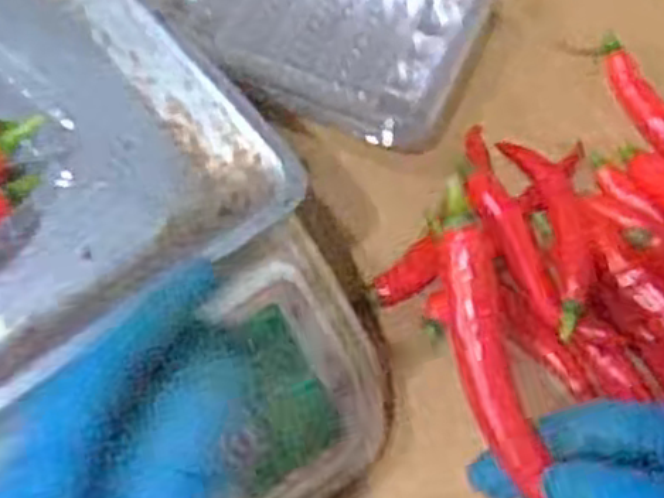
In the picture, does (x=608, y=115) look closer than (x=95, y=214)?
No

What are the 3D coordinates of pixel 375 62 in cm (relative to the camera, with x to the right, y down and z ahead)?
(2.3, -10.0, 54.1)

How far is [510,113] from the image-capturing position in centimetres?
54.8

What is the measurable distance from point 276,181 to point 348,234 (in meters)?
0.123

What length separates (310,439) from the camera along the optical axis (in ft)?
1.397

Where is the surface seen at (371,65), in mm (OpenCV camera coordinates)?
(21, -98, 540)

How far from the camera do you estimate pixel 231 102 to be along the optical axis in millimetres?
403

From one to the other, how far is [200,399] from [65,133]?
0.396 ft

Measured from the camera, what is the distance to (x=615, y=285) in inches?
18.35

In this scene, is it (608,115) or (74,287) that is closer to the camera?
(74,287)

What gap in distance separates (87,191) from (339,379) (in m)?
0.130

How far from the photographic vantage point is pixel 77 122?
0.410 m

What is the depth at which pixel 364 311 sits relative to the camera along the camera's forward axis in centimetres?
48.1

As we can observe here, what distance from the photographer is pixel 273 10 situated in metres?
0.555

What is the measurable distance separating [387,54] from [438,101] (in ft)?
0.126

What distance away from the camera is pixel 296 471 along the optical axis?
42.7cm

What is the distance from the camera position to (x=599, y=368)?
0.465 meters

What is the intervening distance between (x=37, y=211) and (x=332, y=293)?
12.6cm

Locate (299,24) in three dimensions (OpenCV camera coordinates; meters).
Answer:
(-0.018, -0.123, 0.552)

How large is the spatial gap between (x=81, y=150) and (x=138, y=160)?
23mm
